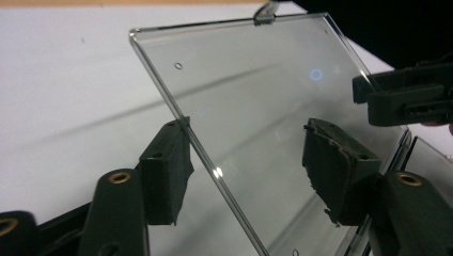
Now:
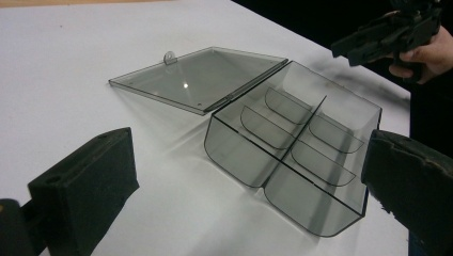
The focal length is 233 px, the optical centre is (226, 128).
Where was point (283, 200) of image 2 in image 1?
out of view
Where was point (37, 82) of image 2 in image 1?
[16, 151]
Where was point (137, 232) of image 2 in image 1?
out of view
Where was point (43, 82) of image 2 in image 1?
[25, 151]
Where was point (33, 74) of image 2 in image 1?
[16, 132]
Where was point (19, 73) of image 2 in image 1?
out of view
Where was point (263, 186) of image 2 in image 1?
out of view
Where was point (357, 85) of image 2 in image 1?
out of view
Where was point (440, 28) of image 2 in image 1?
out of view
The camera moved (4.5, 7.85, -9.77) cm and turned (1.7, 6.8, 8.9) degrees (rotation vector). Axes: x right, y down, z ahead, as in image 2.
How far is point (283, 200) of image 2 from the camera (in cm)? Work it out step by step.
Same point in image 1: out of view, so can't triangulate
Depth by eye ≈ 17.4 cm
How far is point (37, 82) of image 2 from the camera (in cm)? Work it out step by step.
Same point in image 1: (16, 151)
Lens distortion: small
Corrected for the turn = (16, 151) rotated by (-1.7, -6.8, -8.9) degrees = (-34, 200)
Shift in y = 200 - 82 = 118 px
Pixels from centre = 200 - 128 = 72 px
Depth = (focal length × move down - pixels from centre × move ahead) / shift = (233 × 7.85 - 72 × (-9.77)) / 118 = (1829.05 - (-703.44)) / 118 = 2532.49 / 118 = 21.5 cm
